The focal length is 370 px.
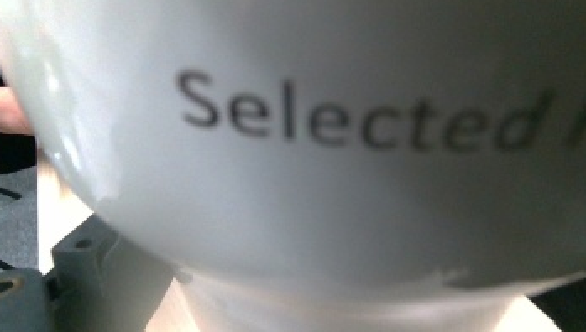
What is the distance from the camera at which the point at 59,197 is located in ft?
1.277

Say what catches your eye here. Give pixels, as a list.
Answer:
- tumbler (351, 119)

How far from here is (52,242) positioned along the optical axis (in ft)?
1.101

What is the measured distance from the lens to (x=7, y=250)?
1.255m

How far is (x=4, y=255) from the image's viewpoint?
4.061ft

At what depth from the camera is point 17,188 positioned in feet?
5.034

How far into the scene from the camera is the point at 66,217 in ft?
1.186

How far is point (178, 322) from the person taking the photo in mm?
259

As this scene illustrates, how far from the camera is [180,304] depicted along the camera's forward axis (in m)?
0.271
